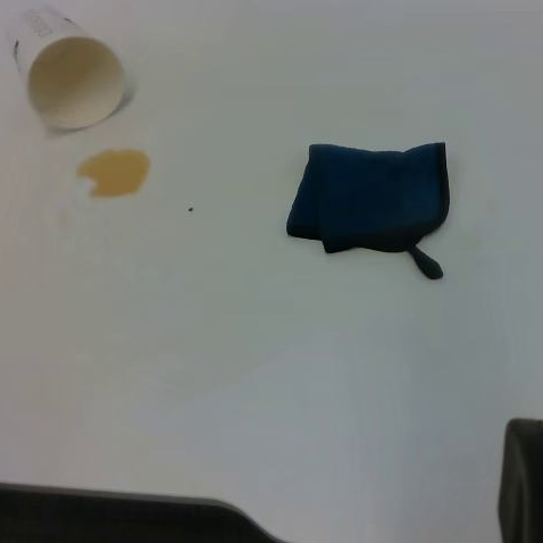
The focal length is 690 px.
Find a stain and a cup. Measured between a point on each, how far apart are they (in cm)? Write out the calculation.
Stain: at (119, 170), depth ~ 64.0 cm
Cup: at (72, 73), depth ~ 66.3 cm
Difference in the image plane ~ 10.9 cm
Depth difference = 66.3 - 64.0 = 2.3 cm
Straight-line distance = sqrt(difference in the image plane**2 + depth difference**2) = sqrt(10.9**2 + 2.3**2) = 11.1 cm
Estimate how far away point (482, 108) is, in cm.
65.8
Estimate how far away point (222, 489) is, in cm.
47.1
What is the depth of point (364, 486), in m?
0.465
